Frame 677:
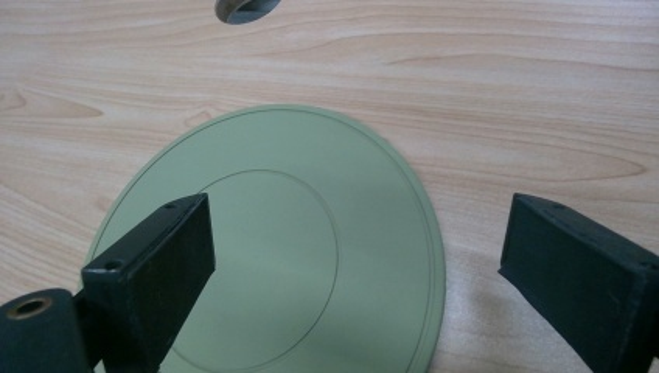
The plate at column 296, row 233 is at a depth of 14 centimeters.
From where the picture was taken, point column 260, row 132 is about 17 centimeters away.
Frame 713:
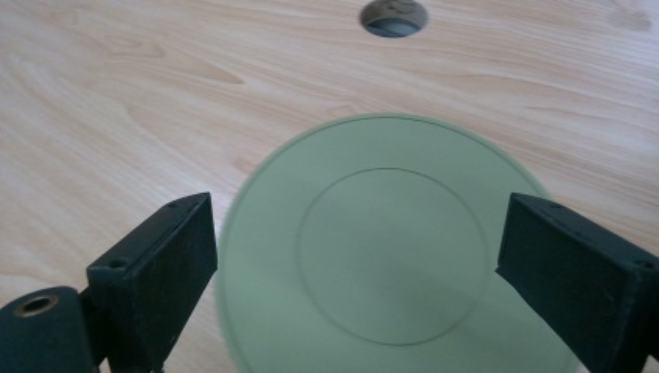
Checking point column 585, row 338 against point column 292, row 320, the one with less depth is point column 585, row 338.
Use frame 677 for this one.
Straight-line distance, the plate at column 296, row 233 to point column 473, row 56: 12 centimeters.
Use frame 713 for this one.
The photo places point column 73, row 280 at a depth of 16 centimeters.
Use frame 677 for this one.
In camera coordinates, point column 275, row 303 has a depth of 13 centimeters.
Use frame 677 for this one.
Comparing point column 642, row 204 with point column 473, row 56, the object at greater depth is point column 473, row 56.
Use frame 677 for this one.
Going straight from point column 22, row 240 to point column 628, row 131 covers 29 centimeters.
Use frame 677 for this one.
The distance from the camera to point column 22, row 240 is 18 centimeters.
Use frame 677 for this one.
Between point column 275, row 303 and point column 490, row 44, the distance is 16 centimeters.
